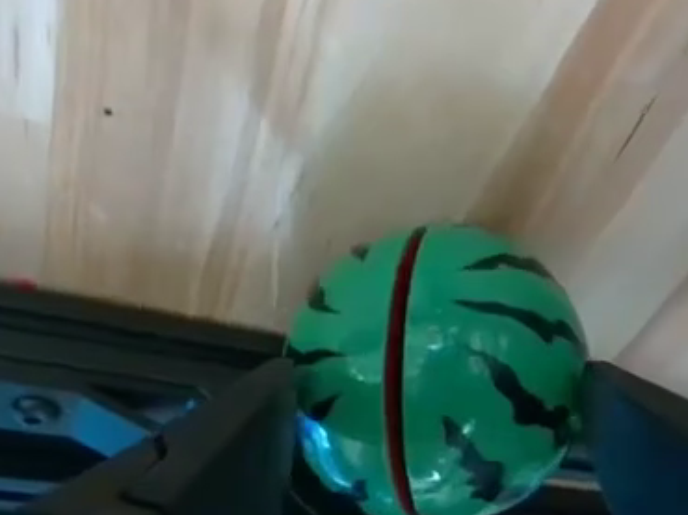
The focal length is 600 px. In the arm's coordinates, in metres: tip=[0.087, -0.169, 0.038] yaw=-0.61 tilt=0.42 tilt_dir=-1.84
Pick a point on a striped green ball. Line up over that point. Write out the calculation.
Striped green ball: pixel (439, 341)
Going straight down, the gripper lands at: (440, 385)
Gap right in the picture ~ 0.000 m
Gap up in the picture ~ 0.011 m
Picture right, in the arm's axes = (cos(yaw), sin(yaw)) = (cos(-0.61), sin(-0.61)) = (0.820, -0.573)
Picture up, in the arm's axes = (-sin(yaw), cos(yaw)) = (0.573, 0.820)
Move = gap right * picture right + gap up * picture up = 0.000 * (0.820, -0.573) + 0.011 * (0.573, 0.820) = (0.006, 0.009) m
New position = tip + move = (0.087, -0.169) + (0.006, 0.009) = (0.093, -0.160) m
Length of the move = sqrt(0.006**2 + 0.009**2) = 0.011 m
Lined up before the move (within 0.02 m)? 0.011 < 0.02, so yes
